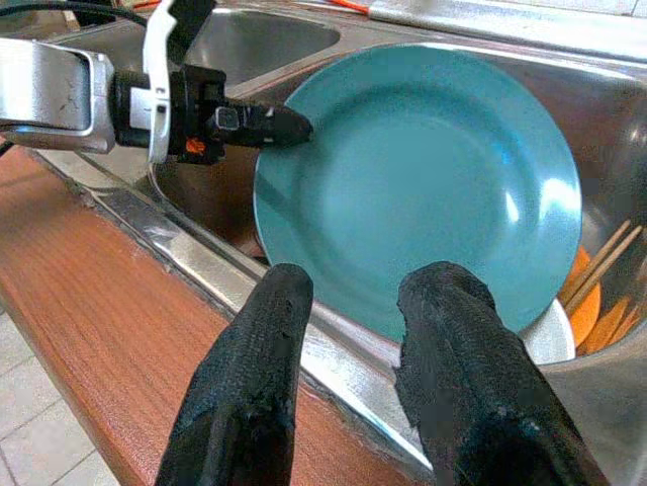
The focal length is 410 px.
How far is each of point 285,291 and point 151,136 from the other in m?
0.202

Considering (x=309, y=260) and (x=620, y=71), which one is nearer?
(x=309, y=260)

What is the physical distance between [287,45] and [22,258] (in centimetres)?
51.0

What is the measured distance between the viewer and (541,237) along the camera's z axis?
0.292 meters

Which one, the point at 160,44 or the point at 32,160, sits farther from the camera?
the point at 32,160

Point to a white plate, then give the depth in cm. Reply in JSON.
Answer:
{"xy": [551, 339], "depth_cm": 26.2}

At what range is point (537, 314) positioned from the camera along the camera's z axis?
269 mm

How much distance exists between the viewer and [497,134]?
1.020 ft

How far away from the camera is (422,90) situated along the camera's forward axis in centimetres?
31.0

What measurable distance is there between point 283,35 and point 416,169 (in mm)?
428

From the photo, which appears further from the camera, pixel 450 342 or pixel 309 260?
pixel 309 260

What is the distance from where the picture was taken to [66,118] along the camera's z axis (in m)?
0.229

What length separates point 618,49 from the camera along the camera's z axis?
0.397 m

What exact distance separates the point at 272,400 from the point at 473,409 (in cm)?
3.0

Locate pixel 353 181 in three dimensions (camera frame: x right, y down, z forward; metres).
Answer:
(0.024, -0.043, 0.301)

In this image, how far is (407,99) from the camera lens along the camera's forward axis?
313 mm

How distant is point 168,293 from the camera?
21.1cm

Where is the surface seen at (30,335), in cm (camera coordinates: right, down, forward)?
(-14.3, 4.7, 20.0)
